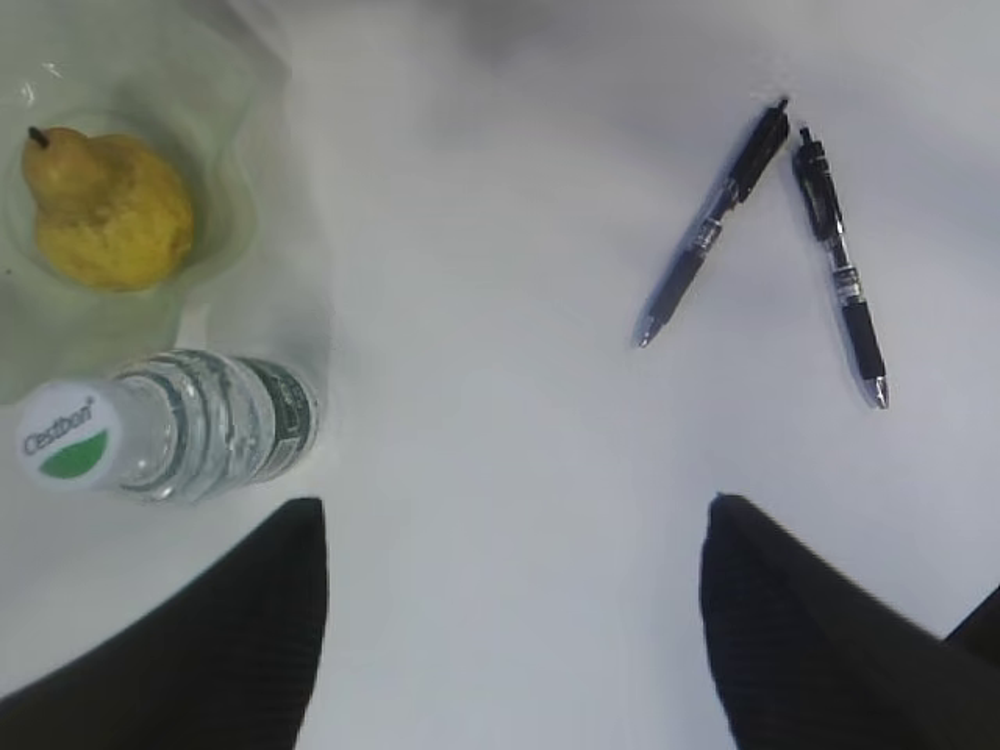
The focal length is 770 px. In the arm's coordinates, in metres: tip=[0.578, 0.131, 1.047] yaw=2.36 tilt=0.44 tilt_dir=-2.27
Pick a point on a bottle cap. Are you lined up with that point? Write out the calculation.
Bottle cap: at (71, 422)
Going straight down, the gripper lands at: (528, 448)
Error right in the image ≈ -0.128 m
Error up in the image ≈ 0.017 m
Image right, in the arm's axes = (cos(yaw), sin(yaw)) = (cos(2.36), sin(2.36)) = (-0.710, 0.704)
Image up, in the arm's axes = (-sin(yaw), cos(yaw)) = (-0.704, -0.710)
Move = error right * image right + error up * image up = -0.128 * (-0.710, 0.704) + 0.017 * (-0.704, -0.710) = (0.079, -0.102) m
New position = tip + move = (0.578, 0.131) + (0.079, -0.102) = (0.657, 0.029) m
Length of the move = sqrt(0.079^2 + (-0.102)^2) = 0.129 m
Lined up (within 0.02 m)? 0.129 >= 0.02, so no
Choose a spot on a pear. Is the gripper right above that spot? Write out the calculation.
Pear: at (116, 214)
Going straight down, the gripper lands at: (528, 448)
Error right in the image ≈ -0.182 m
Error up in the image ≈ 0.105 m
Image right, in the arm's axes = (cos(yaw), sin(yaw)) = (cos(2.36), sin(2.36)) = (-0.710, 0.704)
Image up, in the arm's axes = (-sin(yaw), cos(yaw)) = (-0.704, -0.710)
Move = error right * image right + error up * image up = -0.182 * (-0.710, 0.704) + 0.105 * (-0.704, -0.710) = (0.055, -0.203) m
New position = tip + move = (0.578, 0.131) + (0.055, -0.203) = (0.633, -0.072) m
Length of the move = sqrt(0.055^2 + (-0.203)^2) = 0.210 m
Lined up (within 0.02 m)? 0.210 >= 0.02, so no
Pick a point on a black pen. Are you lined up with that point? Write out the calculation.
Black pen: at (810, 163)
Going straight down, the gripper lands at: (528, 448)
Error right in the image ≈ 0.141 m
Error up in the image ≈ 0.144 m
Image right, in the arm's axes = (cos(yaw), sin(yaw)) = (cos(2.36), sin(2.36)) = (-0.710, 0.704)
Image up, in the arm's axes = (-sin(yaw), cos(yaw)) = (-0.704, -0.710)
Move = error right * image right + error up * image up = 0.141 * (-0.710, 0.704) + 0.144 * (-0.704, -0.710) = (-0.201, -0.003) m
New position = tip + move = (0.578, 0.131) + (-0.201, -0.003) = (0.377, 0.128) m
Length of the move = sqrt((-0.201)^2 + (-0.003)^2) = 0.201 m
Lined up (within 0.02 m)? 0.201 >= 0.02, so no
